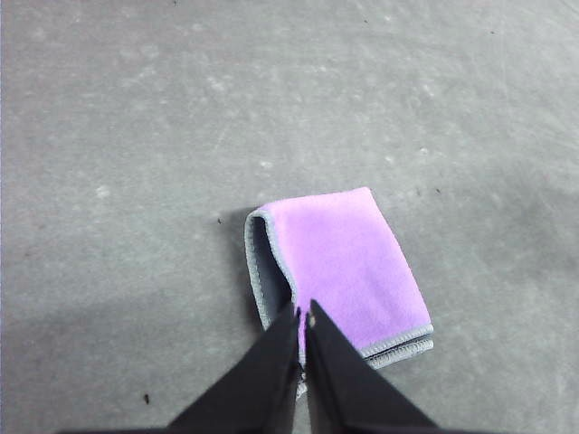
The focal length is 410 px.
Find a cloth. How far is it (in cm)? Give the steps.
Location: (324, 248)
Endpoints: (258, 309), (403, 256)
Size in pixels = sqrt((403 - 258)^2 + (309 - 256)^2) = 154 px
Actual size: about 11.5 cm
Distance = focal length * actual size / size in pixels = 410 * 11.5 / 154 = 30.6 cm
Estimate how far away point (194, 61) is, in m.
0.377
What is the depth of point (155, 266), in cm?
27.2
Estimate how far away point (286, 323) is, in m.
0.110
